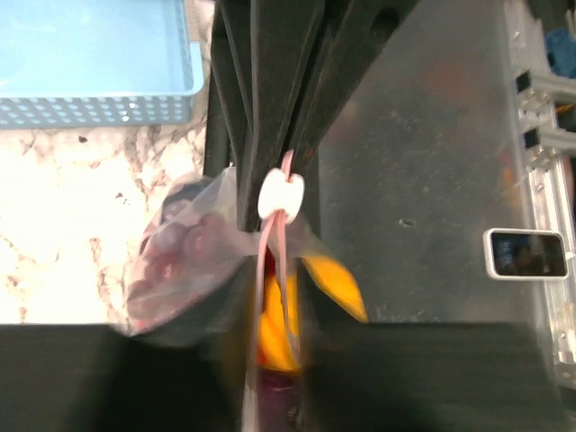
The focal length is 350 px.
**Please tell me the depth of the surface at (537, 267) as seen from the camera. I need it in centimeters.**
55.2 cm

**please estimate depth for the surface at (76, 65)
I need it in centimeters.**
42.2 cm

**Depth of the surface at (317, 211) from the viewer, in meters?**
0.475 m

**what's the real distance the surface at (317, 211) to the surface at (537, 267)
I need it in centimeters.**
37.4 cm

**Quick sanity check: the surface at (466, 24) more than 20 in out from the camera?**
Yes

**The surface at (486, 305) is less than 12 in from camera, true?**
No

